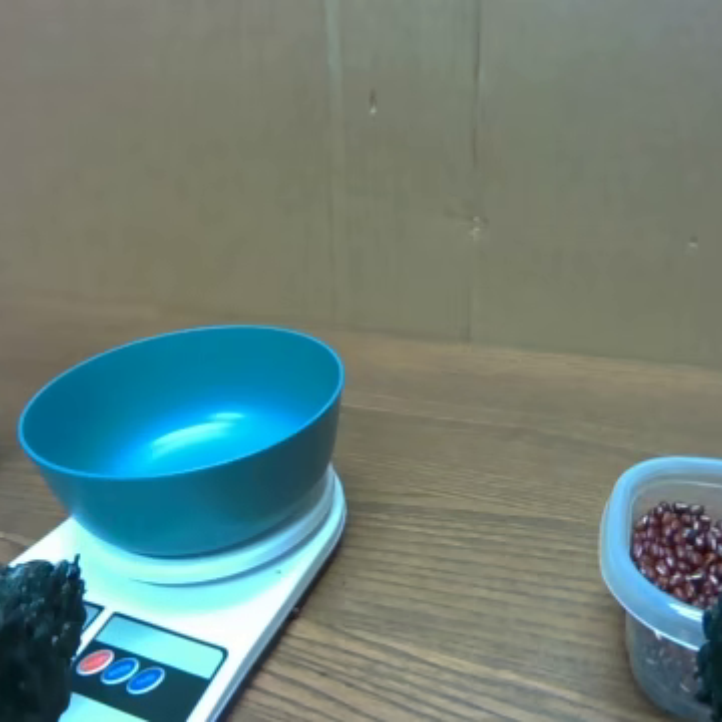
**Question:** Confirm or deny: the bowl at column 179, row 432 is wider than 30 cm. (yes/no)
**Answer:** no

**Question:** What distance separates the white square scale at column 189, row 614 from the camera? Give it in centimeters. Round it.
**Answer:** 31 cm

